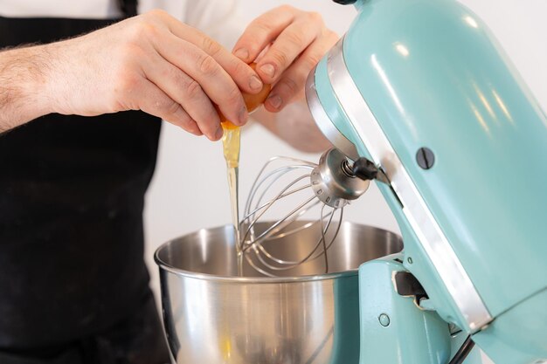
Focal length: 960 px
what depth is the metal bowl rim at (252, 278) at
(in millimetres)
813 mm
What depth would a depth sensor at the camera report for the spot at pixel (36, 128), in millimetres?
1098 mm
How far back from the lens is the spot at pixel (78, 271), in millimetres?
1127 mm
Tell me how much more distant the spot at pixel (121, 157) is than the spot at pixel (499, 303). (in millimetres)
434 mm
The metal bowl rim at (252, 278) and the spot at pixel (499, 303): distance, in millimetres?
211 mm
